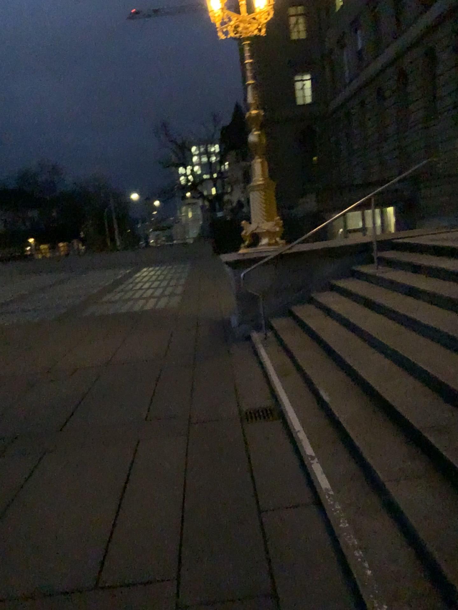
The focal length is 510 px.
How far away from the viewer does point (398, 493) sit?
7.99 feet

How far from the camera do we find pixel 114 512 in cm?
294

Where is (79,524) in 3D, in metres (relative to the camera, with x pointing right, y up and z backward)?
(-0.84, -1.27, -2.86)

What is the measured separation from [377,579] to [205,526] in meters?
1.00

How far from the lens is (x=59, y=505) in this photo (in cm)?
307

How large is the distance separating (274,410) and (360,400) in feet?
3.06

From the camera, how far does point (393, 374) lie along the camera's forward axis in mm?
3592

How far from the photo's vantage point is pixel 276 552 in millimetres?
2469

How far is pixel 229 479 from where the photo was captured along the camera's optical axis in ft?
10.5

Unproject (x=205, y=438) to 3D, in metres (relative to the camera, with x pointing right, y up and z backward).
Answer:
(-0.17, -1.06, -3.83)

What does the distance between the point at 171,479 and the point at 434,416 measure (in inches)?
65.0

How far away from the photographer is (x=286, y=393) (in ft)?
14.3

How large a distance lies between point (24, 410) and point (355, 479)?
3216mm

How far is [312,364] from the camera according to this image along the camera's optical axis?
4676 mm

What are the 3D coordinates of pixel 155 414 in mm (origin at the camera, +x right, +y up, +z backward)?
(-626, -1000, -4371)

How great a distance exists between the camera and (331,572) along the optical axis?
229 centimetres
